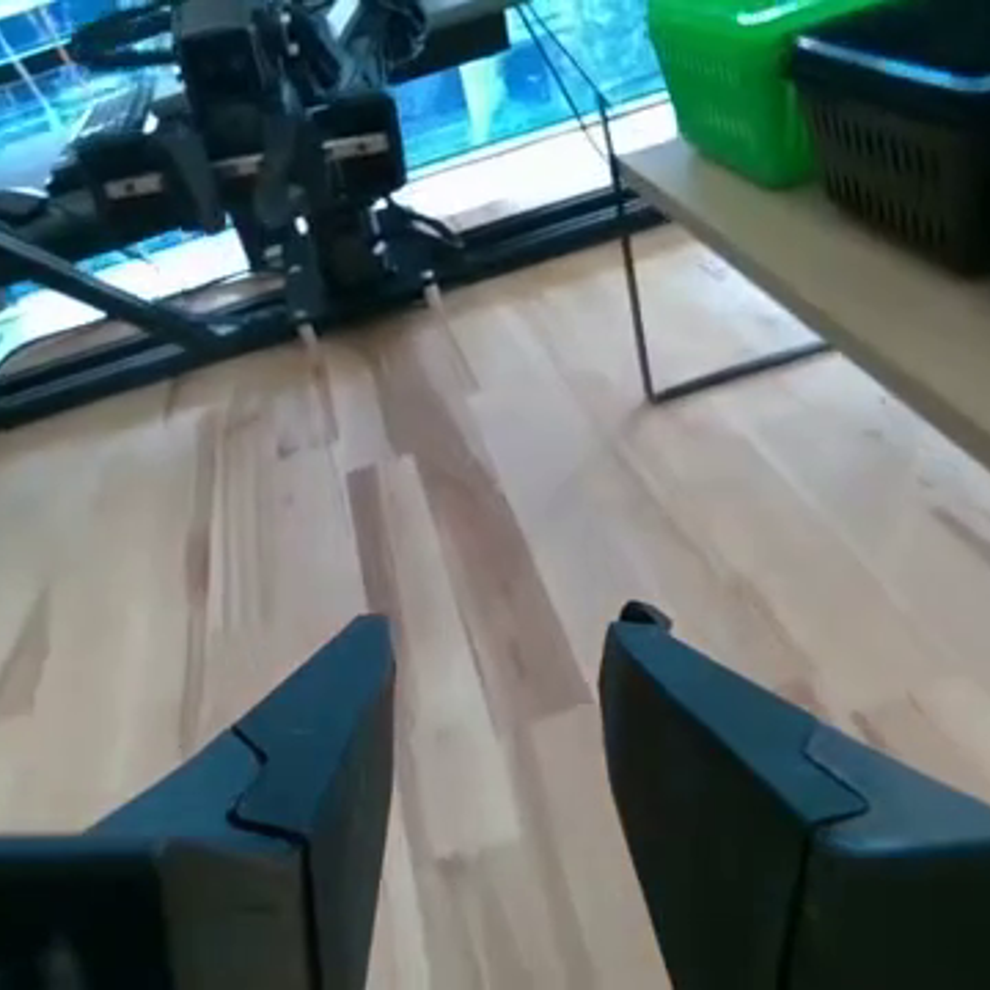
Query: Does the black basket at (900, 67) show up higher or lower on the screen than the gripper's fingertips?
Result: In the image, the black basket at (900, 67) appears higher than the gripper's fingertips.
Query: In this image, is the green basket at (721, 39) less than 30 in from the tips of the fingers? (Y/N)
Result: Y.
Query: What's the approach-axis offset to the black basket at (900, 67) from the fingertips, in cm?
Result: Still 20.3 cm.
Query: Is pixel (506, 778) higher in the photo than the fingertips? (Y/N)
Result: N.
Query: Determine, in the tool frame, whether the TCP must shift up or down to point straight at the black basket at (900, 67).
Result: Move the gripper up.
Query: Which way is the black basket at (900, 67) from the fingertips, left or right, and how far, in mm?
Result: About 135 mm to the right, I think.
